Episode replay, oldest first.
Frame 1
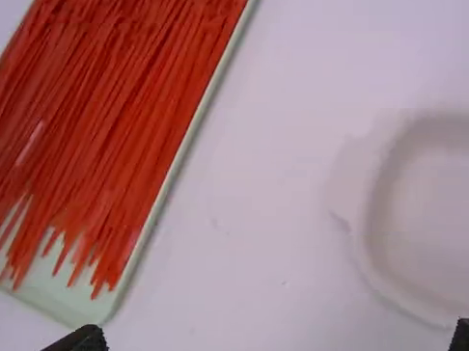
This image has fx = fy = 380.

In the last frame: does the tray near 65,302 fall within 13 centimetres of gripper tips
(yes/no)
no
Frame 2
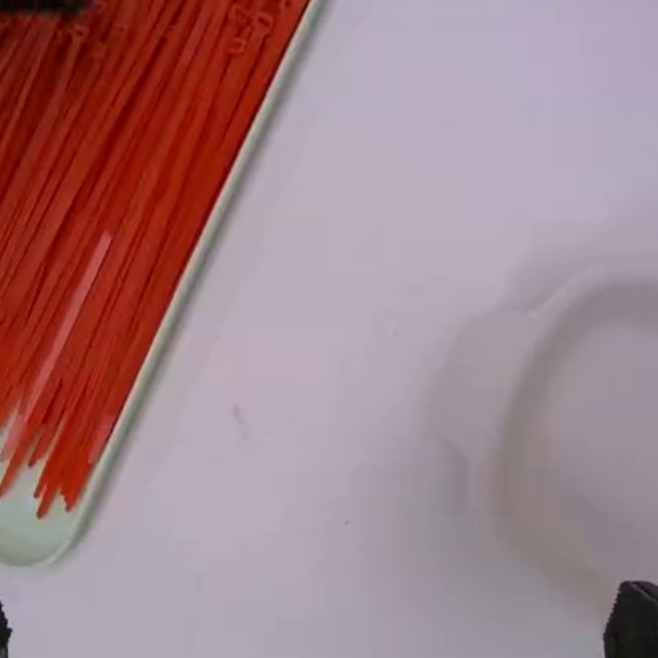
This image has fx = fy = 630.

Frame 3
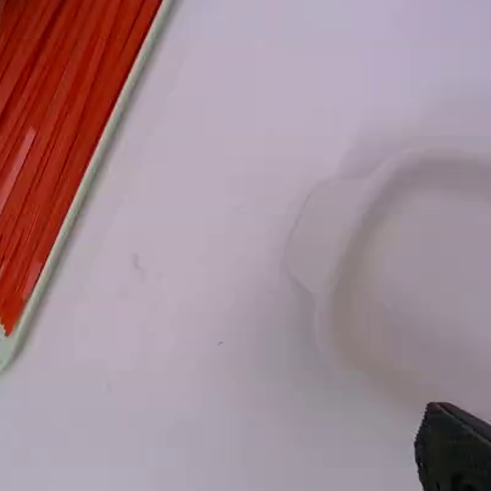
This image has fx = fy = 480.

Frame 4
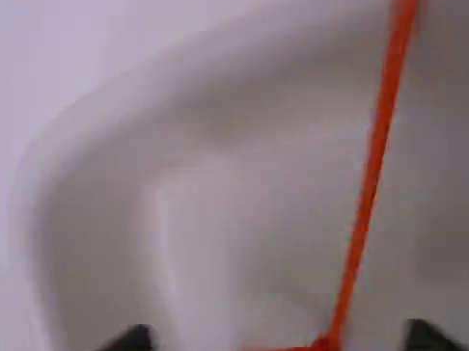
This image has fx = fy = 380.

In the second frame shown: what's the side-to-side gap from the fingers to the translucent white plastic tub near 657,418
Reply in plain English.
15.1 centimetres to the right to line up with the translucent white plastic tub near 657,418.
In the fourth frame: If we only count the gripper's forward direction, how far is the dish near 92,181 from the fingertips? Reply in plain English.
Approx. 4.4 centimetres.
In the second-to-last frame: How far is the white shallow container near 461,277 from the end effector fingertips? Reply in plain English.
My estimate: 23.4 centimetres.
